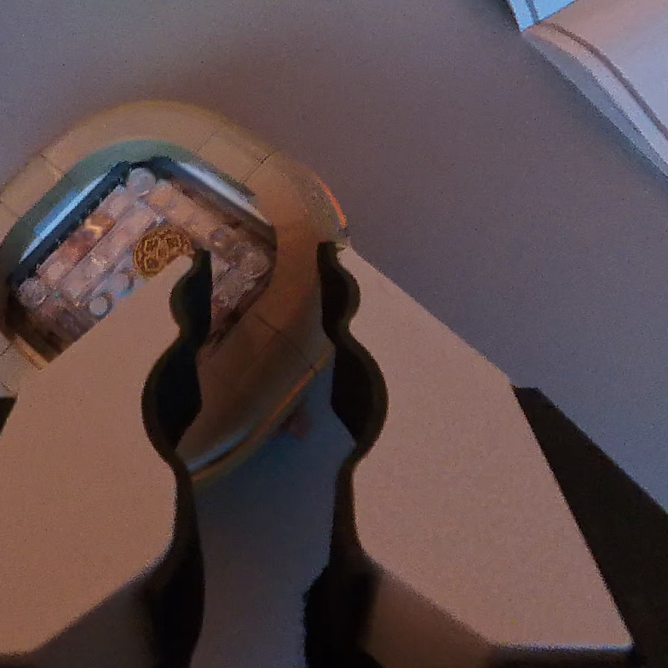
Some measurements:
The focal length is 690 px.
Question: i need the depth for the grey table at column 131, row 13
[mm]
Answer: Approximately 259 millimetres.

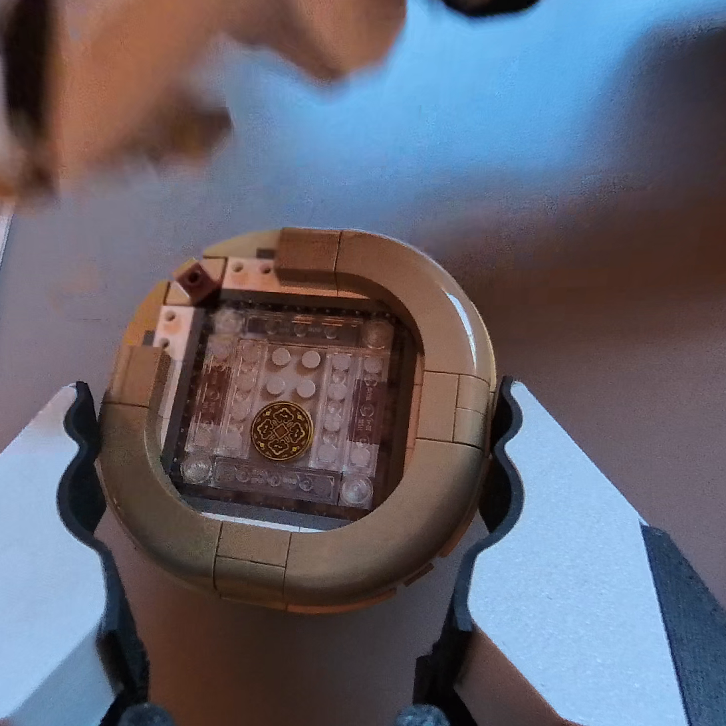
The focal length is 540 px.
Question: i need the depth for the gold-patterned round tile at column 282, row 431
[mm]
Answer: Approximately 131 millimetres.

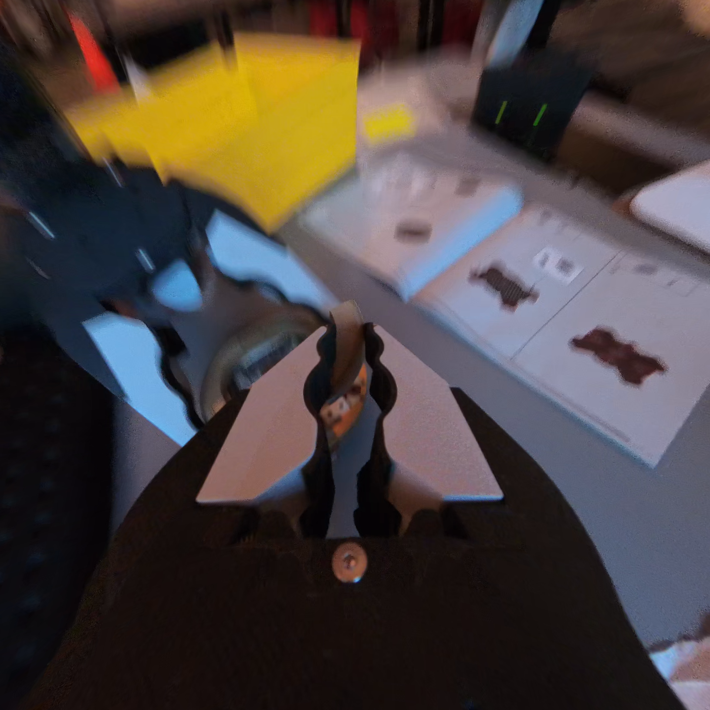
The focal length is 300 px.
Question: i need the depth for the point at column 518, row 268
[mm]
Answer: Approximately 269 millimetres.

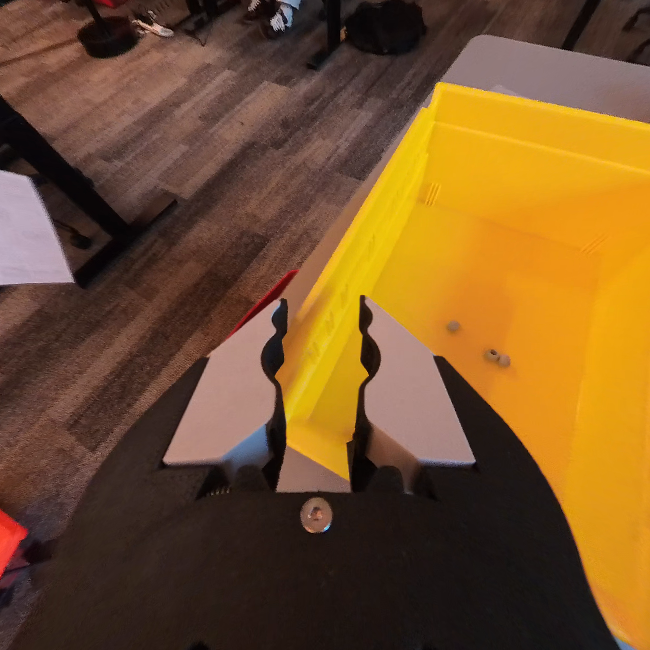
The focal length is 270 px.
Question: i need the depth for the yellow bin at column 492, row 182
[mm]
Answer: Approximately 260 millimetres.

